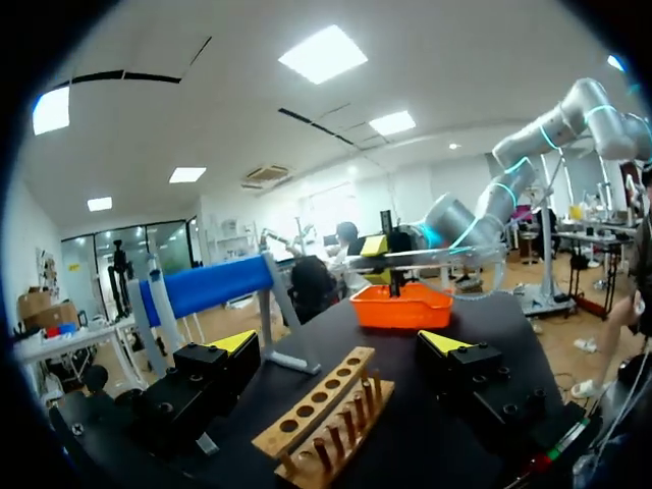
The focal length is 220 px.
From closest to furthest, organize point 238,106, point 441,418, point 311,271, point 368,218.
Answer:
point 441,418
point 311,271
point 238,106
point 368,218

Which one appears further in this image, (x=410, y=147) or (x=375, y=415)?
(x=410, y=147)

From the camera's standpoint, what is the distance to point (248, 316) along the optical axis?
131.69 inches

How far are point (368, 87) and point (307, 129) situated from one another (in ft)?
3.812

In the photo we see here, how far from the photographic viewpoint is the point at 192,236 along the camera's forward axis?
4958 millimetres

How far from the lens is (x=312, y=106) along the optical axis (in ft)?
6.984

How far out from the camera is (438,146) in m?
3.585

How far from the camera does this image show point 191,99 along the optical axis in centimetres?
134.0

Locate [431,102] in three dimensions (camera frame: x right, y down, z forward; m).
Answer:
(1.263, -2.040, 2.149)

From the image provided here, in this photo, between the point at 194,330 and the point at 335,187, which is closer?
the point at 194,330

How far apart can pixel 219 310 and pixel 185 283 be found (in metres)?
4.362

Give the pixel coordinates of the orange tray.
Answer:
(399, 304)

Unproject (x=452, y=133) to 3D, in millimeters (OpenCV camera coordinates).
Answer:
(2045, -2138, 2974)

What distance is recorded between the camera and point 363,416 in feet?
0.775

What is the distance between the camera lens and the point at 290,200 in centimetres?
613.0

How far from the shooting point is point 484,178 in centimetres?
400.4

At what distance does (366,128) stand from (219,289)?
10.995 ft

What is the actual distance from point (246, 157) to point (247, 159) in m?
0.085

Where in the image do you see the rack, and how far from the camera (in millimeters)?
(326,409), 214 millimeters
